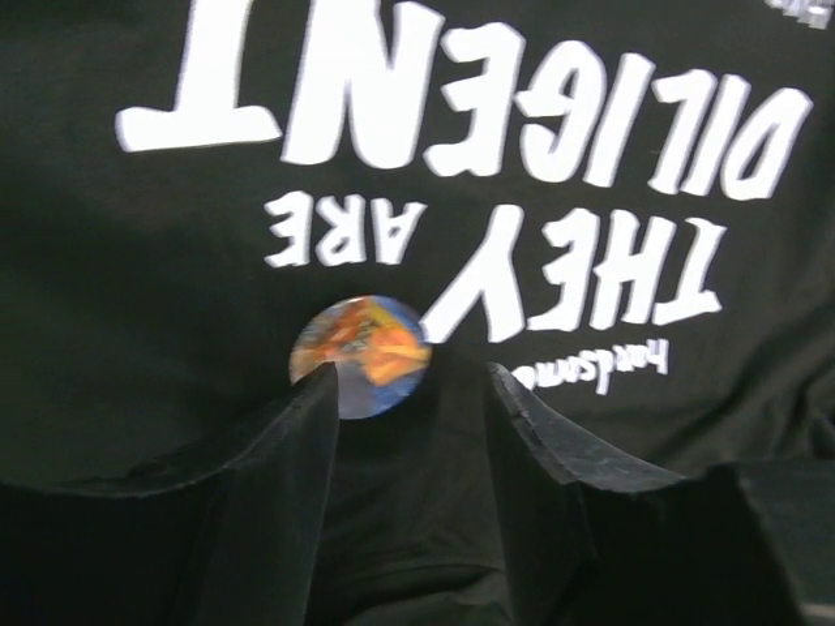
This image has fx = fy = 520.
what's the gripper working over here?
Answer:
It's over black fabric with white lettering printed on it, which looks like a T-shirt.
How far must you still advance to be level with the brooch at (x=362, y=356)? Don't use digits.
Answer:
One centimetre.
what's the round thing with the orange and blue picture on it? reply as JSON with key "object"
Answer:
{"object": "round badge or brooch"}
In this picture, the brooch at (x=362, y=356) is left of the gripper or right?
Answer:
Left.
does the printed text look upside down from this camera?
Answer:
Yes, it's upside down.
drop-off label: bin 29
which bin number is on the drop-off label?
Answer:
The drop-off label says bin 29.
